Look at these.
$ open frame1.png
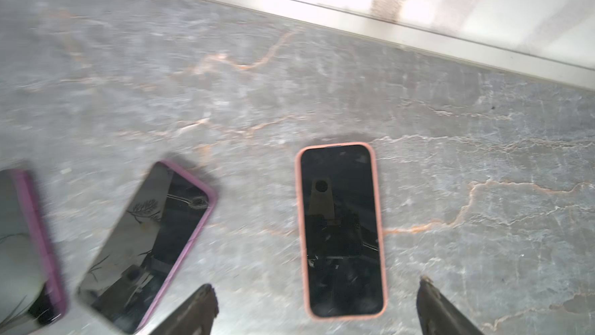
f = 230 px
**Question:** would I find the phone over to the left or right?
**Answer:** left

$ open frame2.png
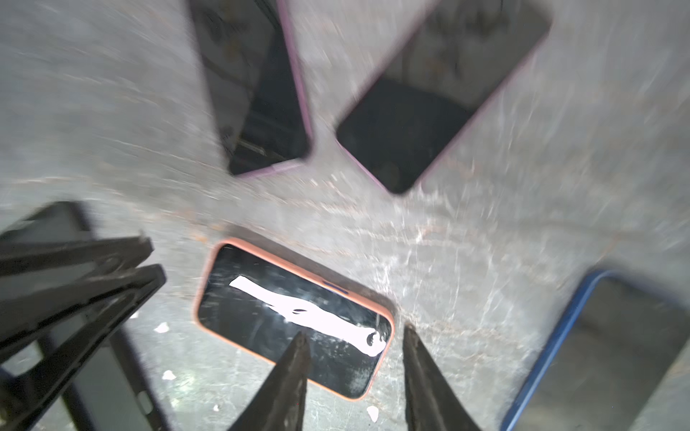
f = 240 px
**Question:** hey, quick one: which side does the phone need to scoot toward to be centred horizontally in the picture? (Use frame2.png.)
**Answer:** left

